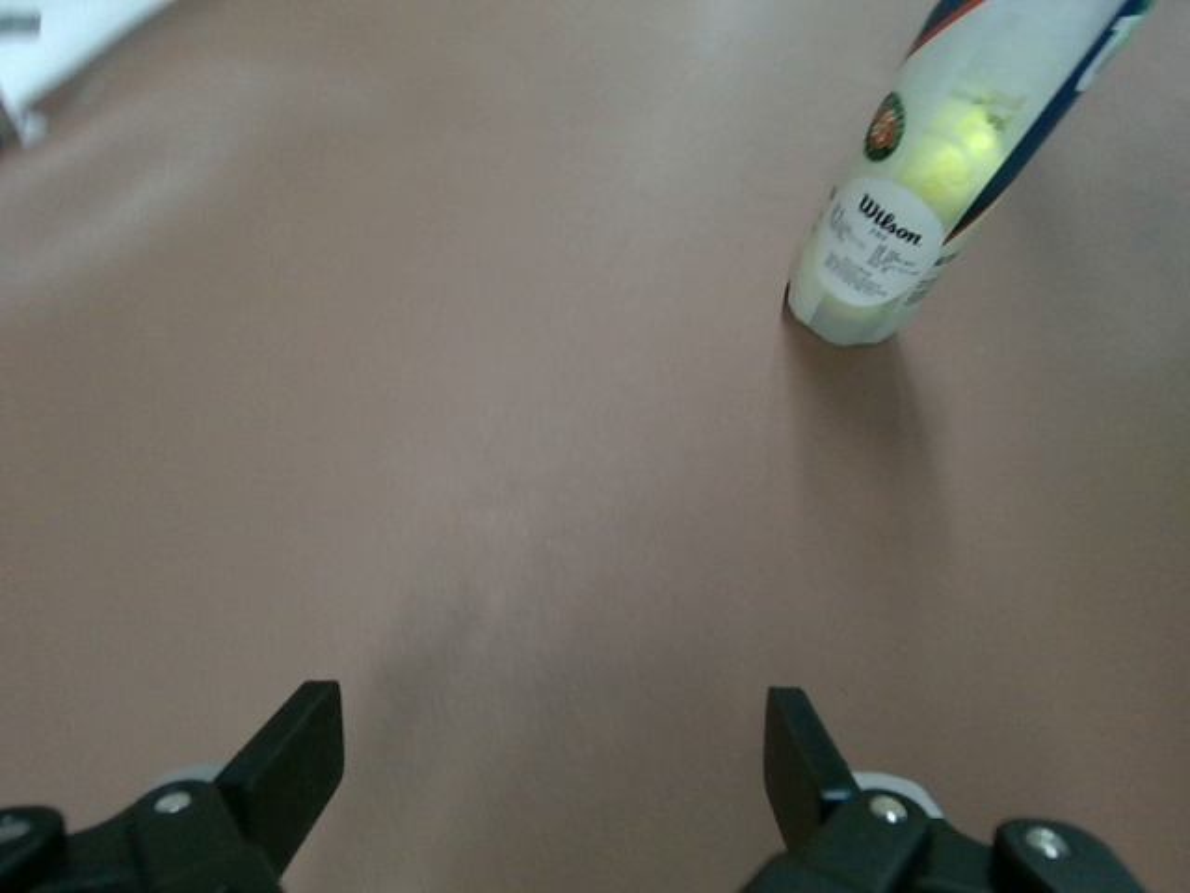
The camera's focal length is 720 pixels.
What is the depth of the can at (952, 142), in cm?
33.2
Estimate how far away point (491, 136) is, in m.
0.467
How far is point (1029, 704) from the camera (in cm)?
31.9
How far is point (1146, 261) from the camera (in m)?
0.552
